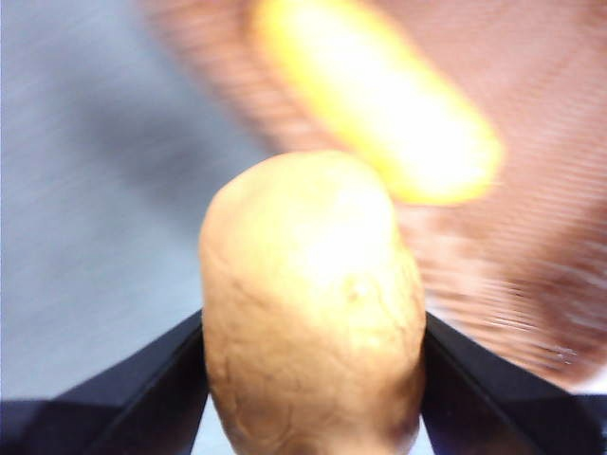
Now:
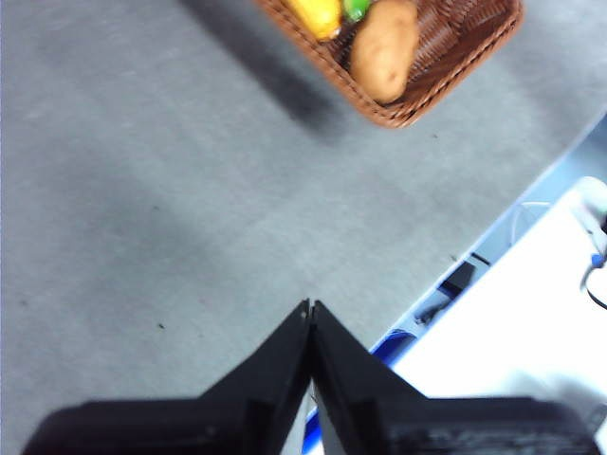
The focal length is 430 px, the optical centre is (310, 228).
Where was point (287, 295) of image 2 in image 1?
out of view
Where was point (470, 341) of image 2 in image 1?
out of view
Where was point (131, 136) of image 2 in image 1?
out of view
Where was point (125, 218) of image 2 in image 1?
out of view
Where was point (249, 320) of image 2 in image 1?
out of view
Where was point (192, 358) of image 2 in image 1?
out of view
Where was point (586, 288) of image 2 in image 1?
out of view
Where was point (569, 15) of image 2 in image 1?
out of view
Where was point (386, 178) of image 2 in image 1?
hidden
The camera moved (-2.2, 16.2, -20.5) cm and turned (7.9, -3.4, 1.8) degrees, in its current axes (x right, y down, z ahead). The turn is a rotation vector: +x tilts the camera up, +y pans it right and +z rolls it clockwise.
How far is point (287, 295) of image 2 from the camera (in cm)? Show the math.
In image 1: out of view, so can't triangulate
Depth: about 44.1 cm
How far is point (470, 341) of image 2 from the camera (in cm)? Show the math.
In image 1: out of view, so can't triangulate
Depth: about 45.6 cm
